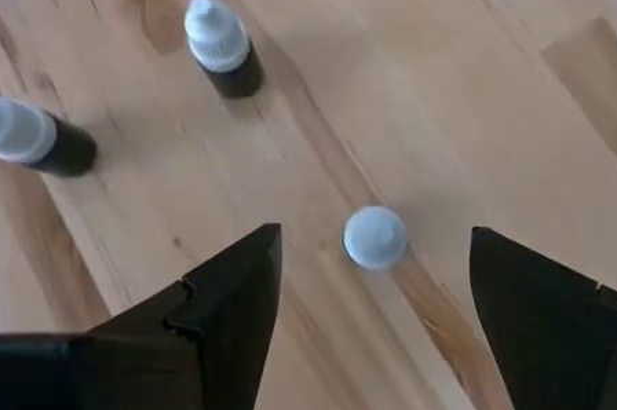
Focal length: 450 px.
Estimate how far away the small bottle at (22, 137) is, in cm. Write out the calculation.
Actual size ≈ 1.7 cm
Endpoints: (14, 162), (32, 107)
Apparent size = sqrt((32 - 14)^2 + (162 - 107)^2) = 58 px
Distance from the camera = focal length * actual size / apparent size = 450 * 1.7 / 58 = 13.2 cm
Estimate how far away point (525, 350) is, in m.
0.078
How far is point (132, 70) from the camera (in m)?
0.167
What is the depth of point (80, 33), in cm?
16.9
